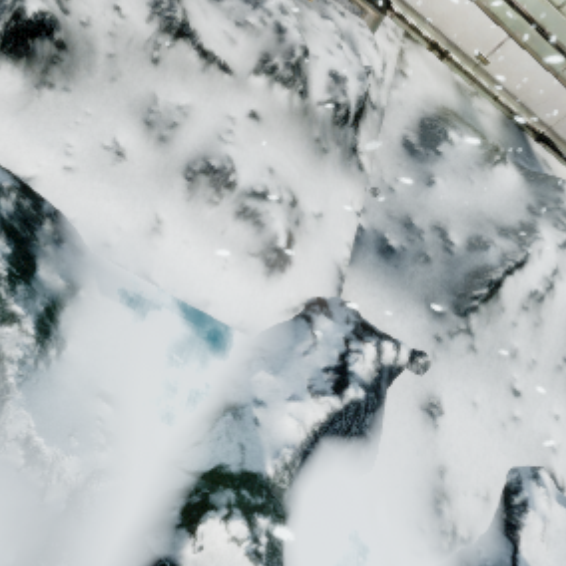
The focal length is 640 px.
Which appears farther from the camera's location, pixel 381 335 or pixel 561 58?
pixel 561 58

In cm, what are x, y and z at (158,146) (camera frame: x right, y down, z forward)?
(-109, -124, 577)

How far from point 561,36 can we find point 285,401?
280 inches

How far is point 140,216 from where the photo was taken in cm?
563

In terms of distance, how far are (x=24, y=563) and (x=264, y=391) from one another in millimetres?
1981

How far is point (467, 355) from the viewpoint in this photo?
7.07m

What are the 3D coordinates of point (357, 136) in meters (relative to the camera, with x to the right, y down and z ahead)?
(0.90, -1.77, 7.42)

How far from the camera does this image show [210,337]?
589 cm

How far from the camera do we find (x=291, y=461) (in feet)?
17.5

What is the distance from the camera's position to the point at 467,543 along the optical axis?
623 cm

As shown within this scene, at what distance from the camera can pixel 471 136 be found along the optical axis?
8.42 meters

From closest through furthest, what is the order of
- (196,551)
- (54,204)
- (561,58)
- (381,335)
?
1. (196,551)
2. (54,204)
3. (381,335)
4. (561,58)

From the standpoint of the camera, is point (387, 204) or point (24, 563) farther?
point (387, 204)

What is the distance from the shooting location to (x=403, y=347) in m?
6.71

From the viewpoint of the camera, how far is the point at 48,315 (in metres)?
4.79

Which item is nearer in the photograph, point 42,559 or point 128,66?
point 42,559

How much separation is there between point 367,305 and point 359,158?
186 cm

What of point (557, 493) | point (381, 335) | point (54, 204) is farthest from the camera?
point (557, 493)

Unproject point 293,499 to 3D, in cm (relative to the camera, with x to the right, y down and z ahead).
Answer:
(13, 162, 540)

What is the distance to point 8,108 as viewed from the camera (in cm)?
523

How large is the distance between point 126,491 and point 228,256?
2035mm

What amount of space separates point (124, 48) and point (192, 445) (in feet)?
11.1

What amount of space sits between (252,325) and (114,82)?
247cm
